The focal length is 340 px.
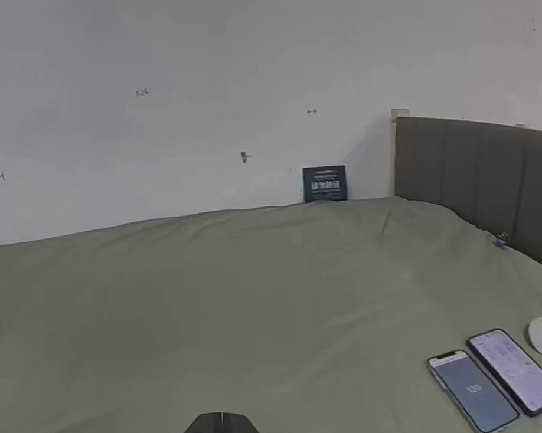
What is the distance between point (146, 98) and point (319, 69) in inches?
25.28

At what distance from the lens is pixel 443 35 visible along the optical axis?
125.6cm

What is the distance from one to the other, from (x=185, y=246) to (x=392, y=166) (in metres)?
0.943

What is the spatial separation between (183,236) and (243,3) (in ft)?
2.866

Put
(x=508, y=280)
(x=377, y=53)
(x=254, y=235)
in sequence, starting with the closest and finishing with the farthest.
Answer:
(x=508, y=280)
(x=254, y=235)
(x=377, y=53)

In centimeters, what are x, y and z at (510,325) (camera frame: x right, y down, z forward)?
(40.3, 15.8, 44.9)

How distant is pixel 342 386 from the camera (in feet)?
1.236

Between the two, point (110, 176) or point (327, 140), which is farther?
point (327, 140)

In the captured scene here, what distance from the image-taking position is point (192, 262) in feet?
2.456

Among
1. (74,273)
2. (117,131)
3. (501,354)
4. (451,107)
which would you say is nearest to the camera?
(501,354)

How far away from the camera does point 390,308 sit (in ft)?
1.739

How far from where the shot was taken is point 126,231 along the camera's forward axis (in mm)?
1029

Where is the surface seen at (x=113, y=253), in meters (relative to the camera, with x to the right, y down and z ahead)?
(-0.427, 0.094, 0.837)

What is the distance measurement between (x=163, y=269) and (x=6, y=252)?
0.718 meters

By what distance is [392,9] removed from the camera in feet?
3.910

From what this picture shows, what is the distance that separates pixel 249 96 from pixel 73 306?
0.924m

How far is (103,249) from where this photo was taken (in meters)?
0.875

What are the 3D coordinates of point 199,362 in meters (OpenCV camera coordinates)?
(-0.097, 0.200, 0.422)

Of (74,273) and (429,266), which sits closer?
(429,266)

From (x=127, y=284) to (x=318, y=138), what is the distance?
0.902 meters

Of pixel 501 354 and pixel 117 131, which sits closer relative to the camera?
pixel 501 354

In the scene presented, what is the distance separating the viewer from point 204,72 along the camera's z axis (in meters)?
1.128

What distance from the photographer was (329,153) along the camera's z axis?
4.249 ft
